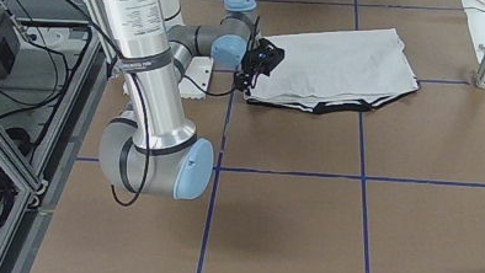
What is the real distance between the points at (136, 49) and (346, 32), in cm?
104.9
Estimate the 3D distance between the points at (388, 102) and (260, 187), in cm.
50.0
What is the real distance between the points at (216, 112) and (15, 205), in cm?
123.3
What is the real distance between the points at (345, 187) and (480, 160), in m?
0.40
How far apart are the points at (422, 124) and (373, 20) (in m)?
0.52
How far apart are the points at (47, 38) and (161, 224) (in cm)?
216.8
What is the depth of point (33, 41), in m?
2.69
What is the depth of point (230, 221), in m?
1.16
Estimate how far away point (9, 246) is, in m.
1.95
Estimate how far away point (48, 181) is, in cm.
225.2
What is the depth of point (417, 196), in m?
1.21
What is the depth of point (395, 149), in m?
1.30
